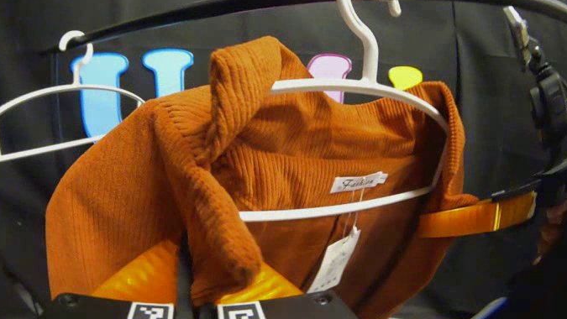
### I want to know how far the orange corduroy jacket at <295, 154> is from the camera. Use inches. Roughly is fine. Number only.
8

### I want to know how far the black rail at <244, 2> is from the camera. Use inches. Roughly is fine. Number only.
7

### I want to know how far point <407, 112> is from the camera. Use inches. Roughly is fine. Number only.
9

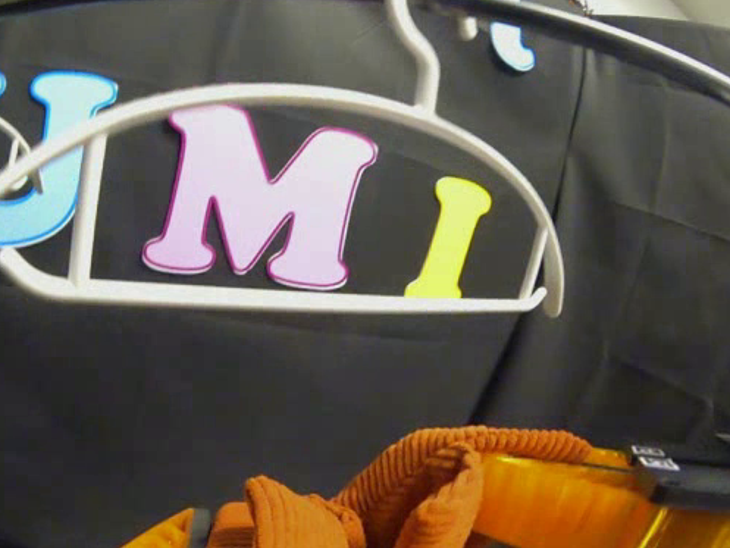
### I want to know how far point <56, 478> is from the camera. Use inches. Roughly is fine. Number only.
25

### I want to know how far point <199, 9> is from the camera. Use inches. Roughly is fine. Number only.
24

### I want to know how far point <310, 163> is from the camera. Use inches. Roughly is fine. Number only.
29

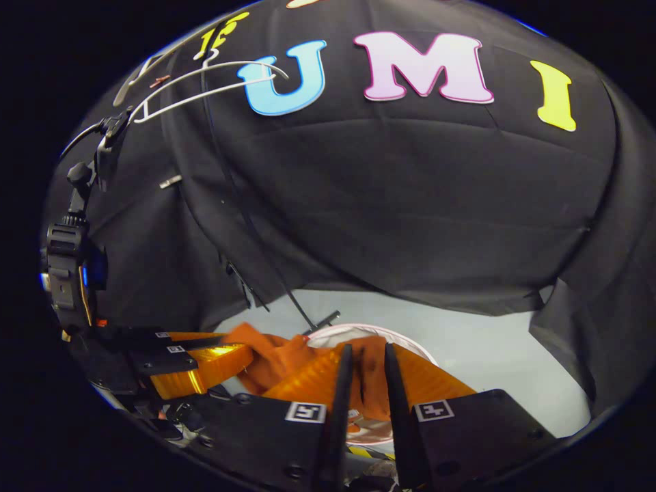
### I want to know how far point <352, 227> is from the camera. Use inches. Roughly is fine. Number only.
32

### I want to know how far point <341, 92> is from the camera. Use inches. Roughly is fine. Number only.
19

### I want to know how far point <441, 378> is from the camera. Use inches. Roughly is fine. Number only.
3

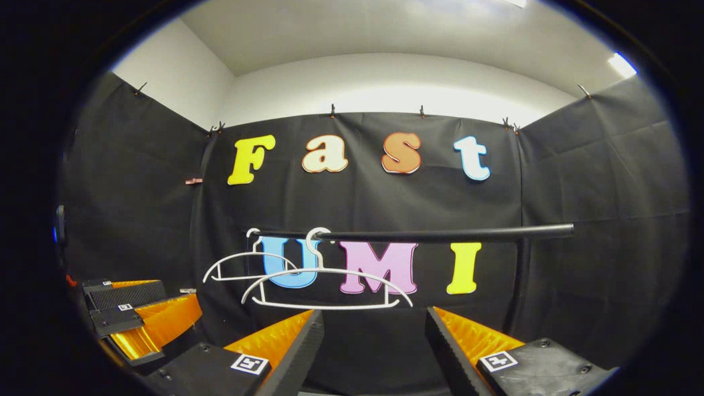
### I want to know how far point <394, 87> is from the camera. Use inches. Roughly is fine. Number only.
58

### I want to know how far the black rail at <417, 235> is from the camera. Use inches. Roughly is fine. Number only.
11

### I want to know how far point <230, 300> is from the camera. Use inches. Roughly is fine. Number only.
35

